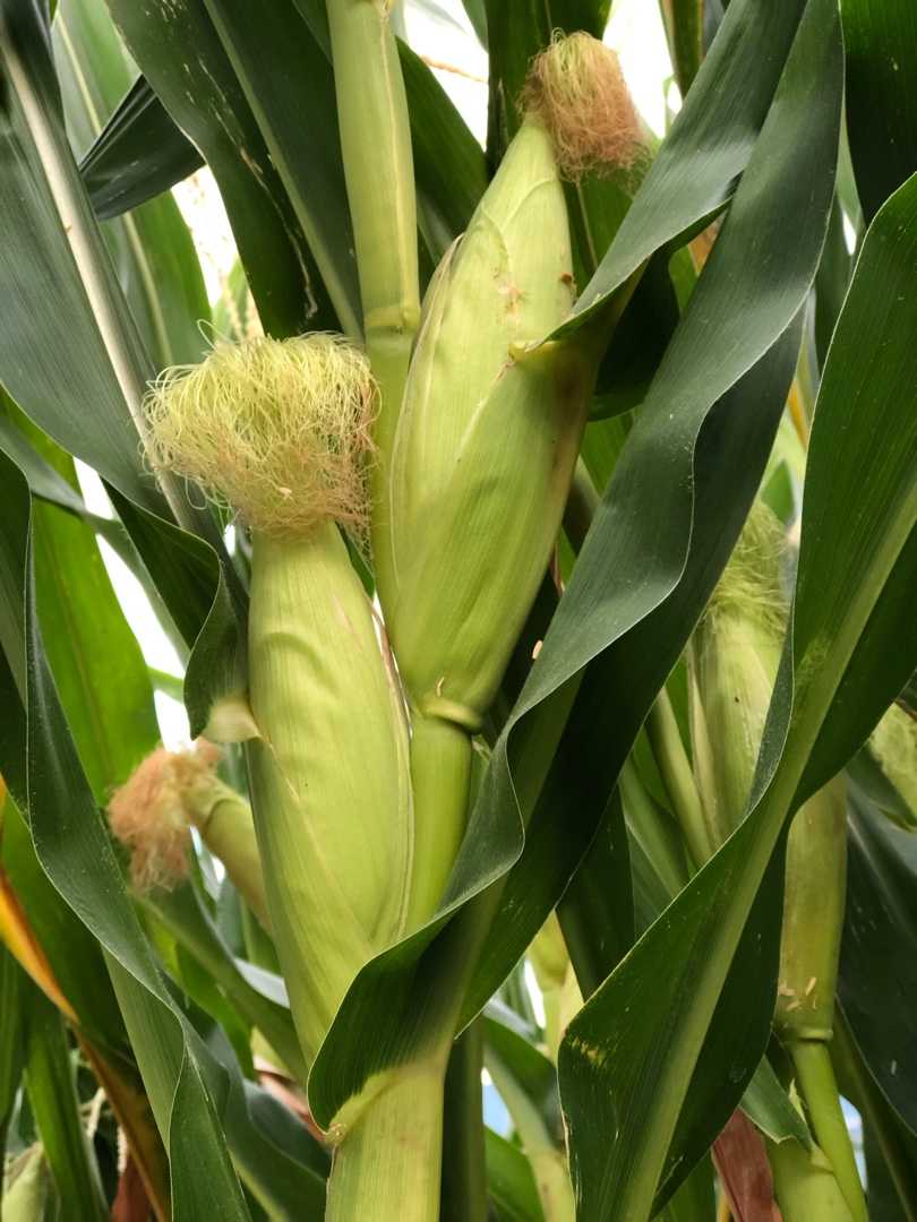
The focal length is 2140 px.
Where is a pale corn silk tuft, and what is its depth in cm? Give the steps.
Position in the image: (271, 431)
Edge pixels: (146, 399), (370, 456)
Span in pixels = √((370 − 146)² + (456 − 399)²) = 231 px
Actual span ≈ 8.0 cm
Depth = focal length × actual span ÷ span in pixels = 2140 × 8.0 ÷ 231 = 74.1 cm
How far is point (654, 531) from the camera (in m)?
0.689
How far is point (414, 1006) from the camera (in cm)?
68.5
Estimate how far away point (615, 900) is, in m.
0.771
